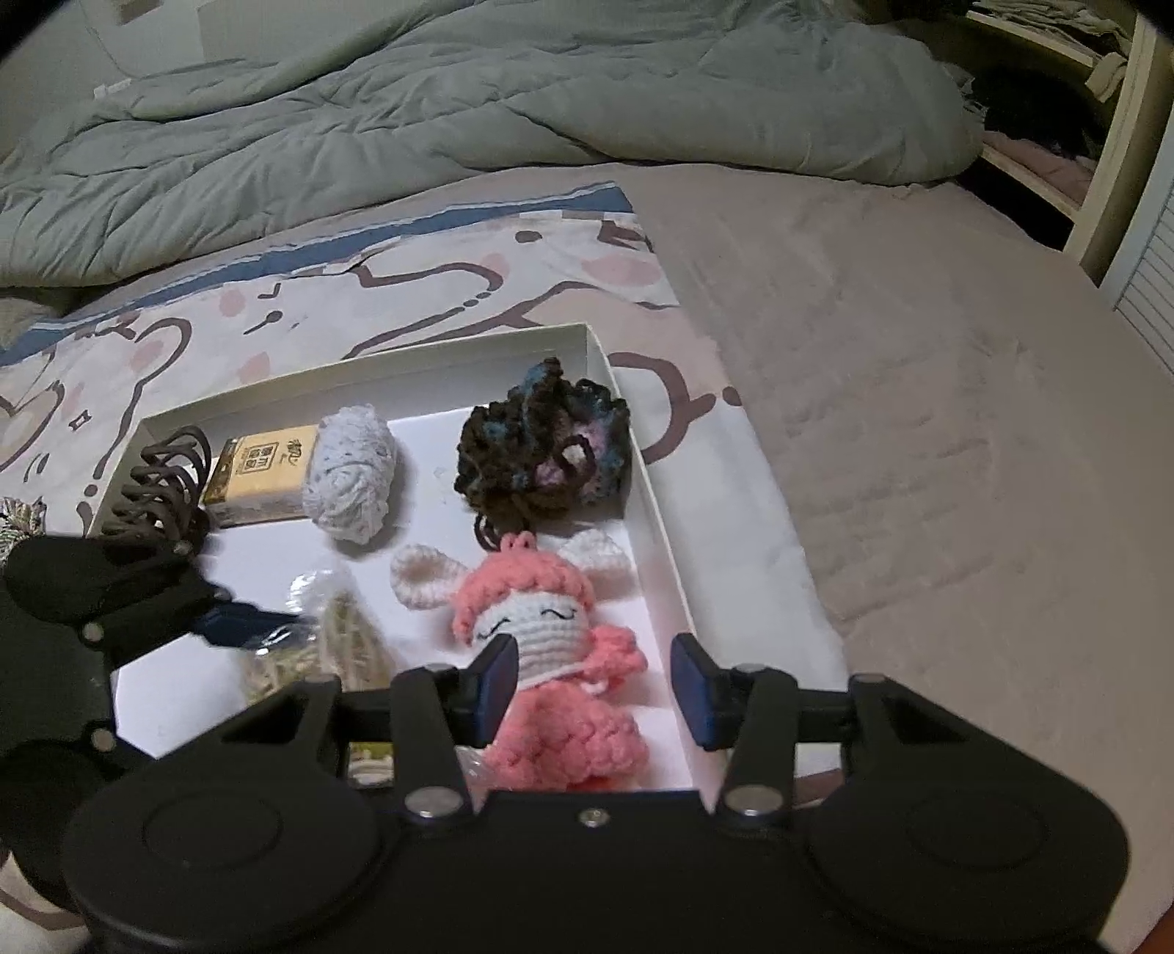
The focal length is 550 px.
Question: Panning which way, left or right, would bring the white yarn ball through the centre of the view before it exits?
Answer: left

Question: Drag the gold packet at pixel (257, 470) horizontally toward the nearest side edge of the frame. Which of its sides is at the front, right or left?
Answer: left

Question: With a barrier placed midway between the pink crocheted bunny doll and the white yarn ball, which side of it in the image, right or left, would the arm reach to grab the white yarn ball?
Answer: left

Question: When the gold packet at pixel (257, 470) is pulled away from the pink crocheted bunny doll, which side of the gold packet at pixel (257, 470) goes last, left or right?
Answer: right

